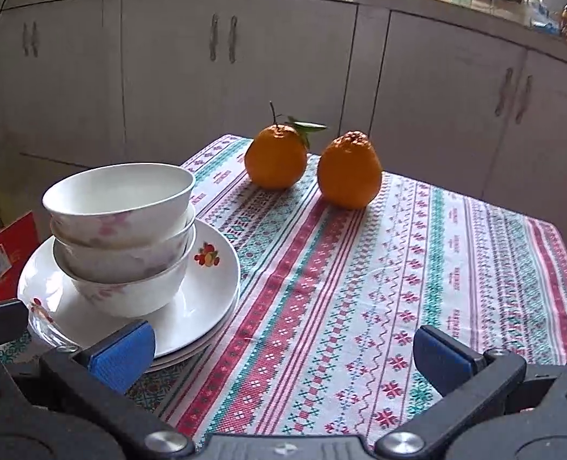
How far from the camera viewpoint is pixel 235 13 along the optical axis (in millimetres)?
1016

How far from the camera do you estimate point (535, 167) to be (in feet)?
3.278

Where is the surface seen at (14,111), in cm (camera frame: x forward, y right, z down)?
(142.2, -117.6, -52.2)

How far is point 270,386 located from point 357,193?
0.871ft

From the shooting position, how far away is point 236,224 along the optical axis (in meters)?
0.440

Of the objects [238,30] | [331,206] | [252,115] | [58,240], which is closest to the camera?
[58,240]

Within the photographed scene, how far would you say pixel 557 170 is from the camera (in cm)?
97.7

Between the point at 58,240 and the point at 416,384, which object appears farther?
the point at 416,384

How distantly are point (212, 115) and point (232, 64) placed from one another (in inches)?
7.17

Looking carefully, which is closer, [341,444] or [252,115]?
[341,444]

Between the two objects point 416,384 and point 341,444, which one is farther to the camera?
point 416,384

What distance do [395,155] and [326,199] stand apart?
27.82 inches

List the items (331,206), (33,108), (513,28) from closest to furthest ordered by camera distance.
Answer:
(331,206) → (513,28) → (33,108)

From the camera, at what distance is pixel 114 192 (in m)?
0.296

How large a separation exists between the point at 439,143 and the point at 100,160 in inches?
47.58

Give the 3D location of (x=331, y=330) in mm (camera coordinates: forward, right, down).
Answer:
(329, 40, 84)

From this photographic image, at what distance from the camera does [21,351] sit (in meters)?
0.263

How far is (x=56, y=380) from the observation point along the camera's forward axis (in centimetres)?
8.0

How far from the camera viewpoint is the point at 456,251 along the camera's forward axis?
1.459 ft

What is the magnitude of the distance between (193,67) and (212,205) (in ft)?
2.753

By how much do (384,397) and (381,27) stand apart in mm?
948

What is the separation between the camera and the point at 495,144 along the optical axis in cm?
100.8

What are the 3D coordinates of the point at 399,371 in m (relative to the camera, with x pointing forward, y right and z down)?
(0.298, 0.092, 0.113)
